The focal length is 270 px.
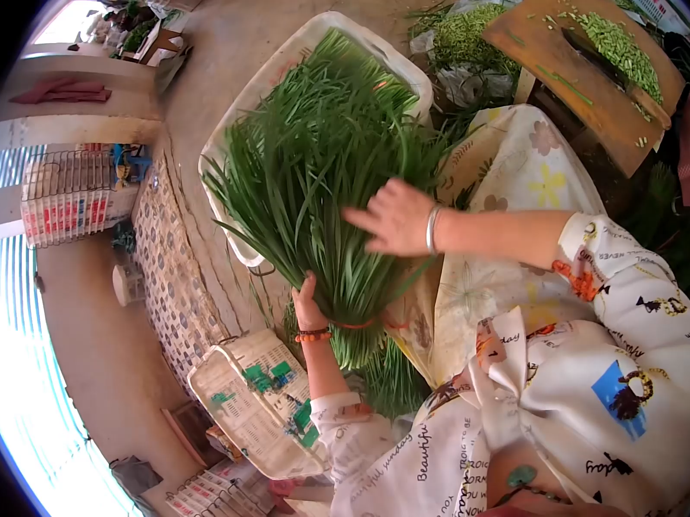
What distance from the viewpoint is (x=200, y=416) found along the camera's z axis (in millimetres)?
1959

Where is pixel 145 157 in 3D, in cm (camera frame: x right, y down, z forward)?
(-182.0, -89.7, 174.3)

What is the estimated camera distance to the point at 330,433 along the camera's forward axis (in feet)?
1.077

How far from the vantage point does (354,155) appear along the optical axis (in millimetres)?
346

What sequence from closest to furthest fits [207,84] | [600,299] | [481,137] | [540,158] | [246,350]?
[600,299] → [540,158] → [481,137] → [246,350] → [207,84]

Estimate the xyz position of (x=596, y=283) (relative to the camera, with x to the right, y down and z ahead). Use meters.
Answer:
(0.221, 0.022, 0.154)

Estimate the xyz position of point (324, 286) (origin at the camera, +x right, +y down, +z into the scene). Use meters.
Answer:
(-0.031, 0.042, 0.407)

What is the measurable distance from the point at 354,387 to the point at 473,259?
2.852ft

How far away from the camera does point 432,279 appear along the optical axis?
0.399 meters

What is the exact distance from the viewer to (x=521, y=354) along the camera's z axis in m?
0.182

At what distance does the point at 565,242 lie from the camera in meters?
0.187

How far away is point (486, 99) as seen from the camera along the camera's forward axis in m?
0.618

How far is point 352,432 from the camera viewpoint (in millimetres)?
305

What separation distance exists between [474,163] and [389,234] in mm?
215

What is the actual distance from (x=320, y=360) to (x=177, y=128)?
1.967 meters

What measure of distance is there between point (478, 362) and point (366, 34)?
687 millimetres

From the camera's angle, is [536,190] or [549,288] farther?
[536,190]

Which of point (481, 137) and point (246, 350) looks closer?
point (481, 137)

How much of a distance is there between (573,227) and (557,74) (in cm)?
32.7

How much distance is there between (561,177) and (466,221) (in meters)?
0.178

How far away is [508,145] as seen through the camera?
0.324m

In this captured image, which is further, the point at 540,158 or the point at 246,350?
the point at 246,350

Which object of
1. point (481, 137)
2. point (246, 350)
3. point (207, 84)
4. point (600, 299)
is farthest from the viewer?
point (207, 84)
